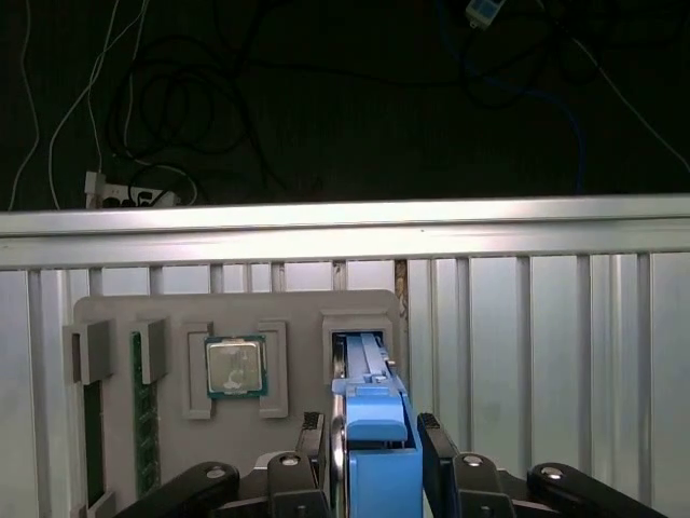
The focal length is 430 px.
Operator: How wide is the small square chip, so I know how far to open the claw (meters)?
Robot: roughly 0.035 meters
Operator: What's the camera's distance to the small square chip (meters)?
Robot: roughly 0.257 meters
